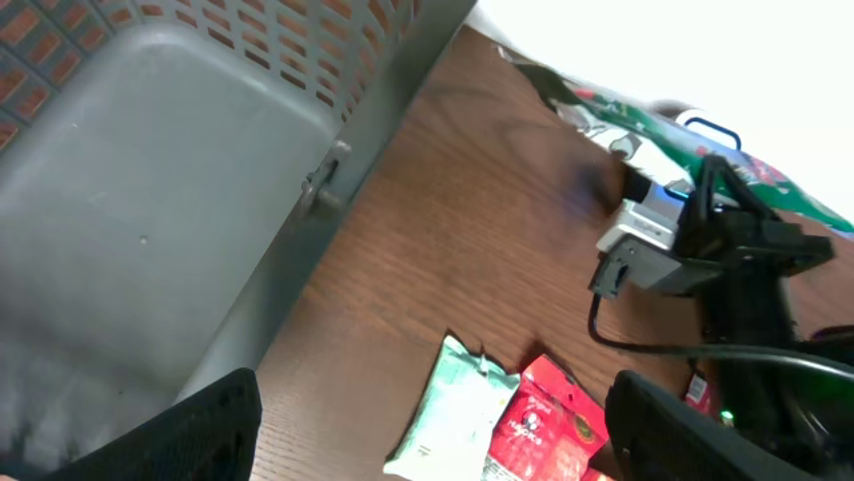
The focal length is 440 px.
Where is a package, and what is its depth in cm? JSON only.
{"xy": [441, 454], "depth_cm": 38.0}
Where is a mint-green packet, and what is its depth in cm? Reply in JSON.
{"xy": [686, 146], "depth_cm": 33.7}
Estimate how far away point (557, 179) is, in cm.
49.0
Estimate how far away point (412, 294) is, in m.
0.43
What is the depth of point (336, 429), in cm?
39.1
